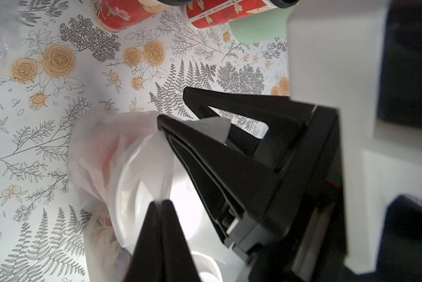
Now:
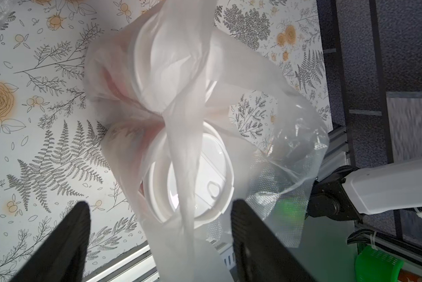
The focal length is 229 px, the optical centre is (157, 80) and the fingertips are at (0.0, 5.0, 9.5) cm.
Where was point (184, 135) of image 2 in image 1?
out of view
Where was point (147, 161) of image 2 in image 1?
out of view
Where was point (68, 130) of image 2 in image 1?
[48, 220]
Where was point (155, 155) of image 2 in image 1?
out of view
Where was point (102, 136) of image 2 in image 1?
[86, 222]
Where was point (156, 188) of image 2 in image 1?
out of view
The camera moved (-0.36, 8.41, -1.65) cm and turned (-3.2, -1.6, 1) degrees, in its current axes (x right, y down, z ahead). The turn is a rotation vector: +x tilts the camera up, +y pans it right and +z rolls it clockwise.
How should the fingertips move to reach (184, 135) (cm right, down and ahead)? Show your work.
In image 1: out of view, so can't triangulate
Estimated depth ~ 13.5 cm
Right of the camera ~ 1.6 cm
Down from the camera ~ 3.0 cm
Offset = (right, down, depth) - fingertips = (1.6, 3.0, 13.5) - (0.0, 5.0, 9.5) = (1.6, -2.0, 4.0) cm
Would the fingertips close on that exact spot? no
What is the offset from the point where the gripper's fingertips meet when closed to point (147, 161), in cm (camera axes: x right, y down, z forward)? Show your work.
In image 1: out of view, so can't triangulate
Estimated depth ~ 18.6 cm
Right of the camera ~ -0.8 cm
Down from the camera ~ 6.1 cm
Offset = (right, down, depth) - fingertips = (-0.8, 6.1, 18.6) - (0.0, 5.0, 9.5) = (-0.8, 1.1, 9.1) cm
Would the fingertips close on that exact spot? no
